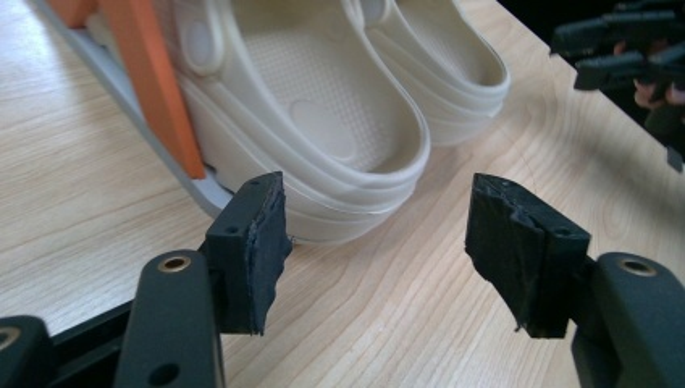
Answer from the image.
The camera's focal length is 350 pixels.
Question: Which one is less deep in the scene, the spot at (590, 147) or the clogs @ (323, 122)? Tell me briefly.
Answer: The clogs @ (323, 122), by the look of it.

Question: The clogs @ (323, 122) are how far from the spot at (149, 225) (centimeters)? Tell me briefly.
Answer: Around 9.2 centimeters, point to point.

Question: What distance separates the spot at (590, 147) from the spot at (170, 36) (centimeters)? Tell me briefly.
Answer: 40.9 centimeters or so.

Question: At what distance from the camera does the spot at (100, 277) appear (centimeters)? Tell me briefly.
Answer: About 13.8 centimeters.

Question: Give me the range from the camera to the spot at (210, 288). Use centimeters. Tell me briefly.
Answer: Maybe 6.6 centimeters.

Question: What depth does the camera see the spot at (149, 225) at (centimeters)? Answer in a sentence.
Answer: The camera is 15.6 centimeters from the spot at (149, 225).

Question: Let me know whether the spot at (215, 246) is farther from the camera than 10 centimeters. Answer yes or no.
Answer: no

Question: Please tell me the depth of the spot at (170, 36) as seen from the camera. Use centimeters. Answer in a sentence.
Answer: That's 14.0 centimeters.

